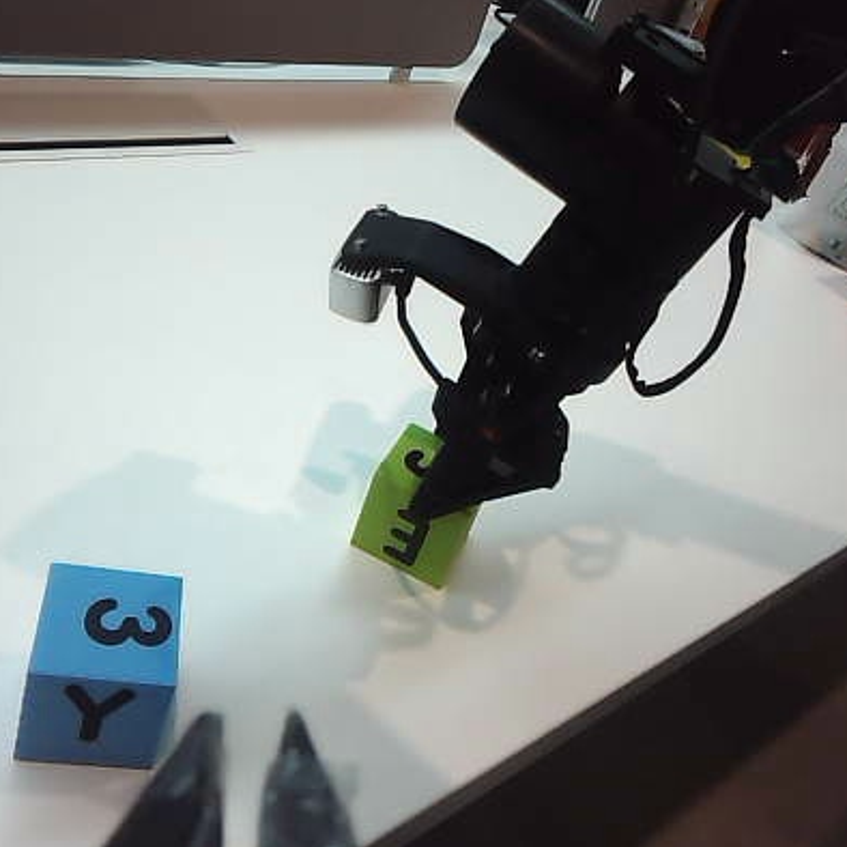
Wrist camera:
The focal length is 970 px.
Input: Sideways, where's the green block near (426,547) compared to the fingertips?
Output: Estimate: 4.6 centimeters right.
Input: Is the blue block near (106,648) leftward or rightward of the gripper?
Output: Left, no doubt.
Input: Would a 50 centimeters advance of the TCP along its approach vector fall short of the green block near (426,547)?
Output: Nope
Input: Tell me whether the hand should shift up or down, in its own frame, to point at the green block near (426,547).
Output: Shift down.
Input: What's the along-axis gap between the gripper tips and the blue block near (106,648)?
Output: Close to 19.4 centimeters.
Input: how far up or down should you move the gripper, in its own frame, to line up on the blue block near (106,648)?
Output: Go 18.3 centimeters down.
